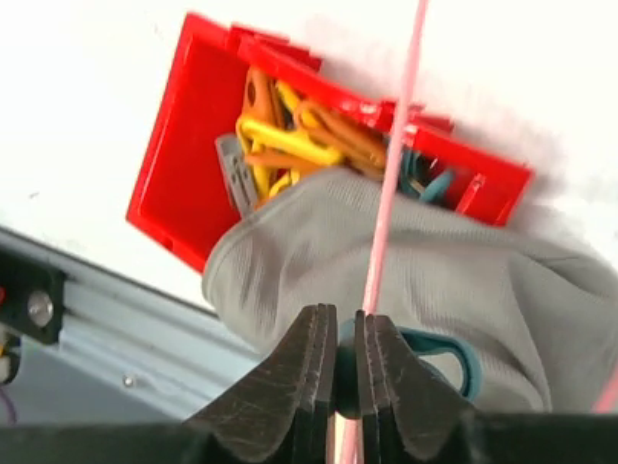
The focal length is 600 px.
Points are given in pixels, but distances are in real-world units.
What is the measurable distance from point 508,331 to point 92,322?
0.356m

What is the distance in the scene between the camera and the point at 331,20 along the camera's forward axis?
13.57 inches

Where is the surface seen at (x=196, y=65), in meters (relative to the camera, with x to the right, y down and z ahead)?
(-0.057, -0.085, 0.313)

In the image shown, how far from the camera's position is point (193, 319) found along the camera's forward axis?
43.2 centimetres

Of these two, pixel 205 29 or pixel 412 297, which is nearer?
pixel 412 297

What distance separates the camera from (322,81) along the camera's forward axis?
26.7 cm

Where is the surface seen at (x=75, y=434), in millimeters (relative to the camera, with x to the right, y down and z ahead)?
(-13, 11, 34)

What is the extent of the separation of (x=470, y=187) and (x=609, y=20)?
0.101m

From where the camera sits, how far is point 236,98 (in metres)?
0.343

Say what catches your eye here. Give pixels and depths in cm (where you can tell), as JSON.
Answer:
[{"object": "brief", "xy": [474, 290], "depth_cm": 24.9}, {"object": "teal clip", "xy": [432, 359]}]

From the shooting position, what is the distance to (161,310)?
0.448 meters

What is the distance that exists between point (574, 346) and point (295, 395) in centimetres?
21.6

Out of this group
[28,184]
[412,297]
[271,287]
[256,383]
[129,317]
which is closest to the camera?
[256,383]

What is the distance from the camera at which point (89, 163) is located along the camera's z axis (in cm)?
46.8

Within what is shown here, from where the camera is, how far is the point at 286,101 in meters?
0.335

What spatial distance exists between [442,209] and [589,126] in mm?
82

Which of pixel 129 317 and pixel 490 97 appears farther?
pixel 129 317

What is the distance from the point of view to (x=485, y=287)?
0.247 metres
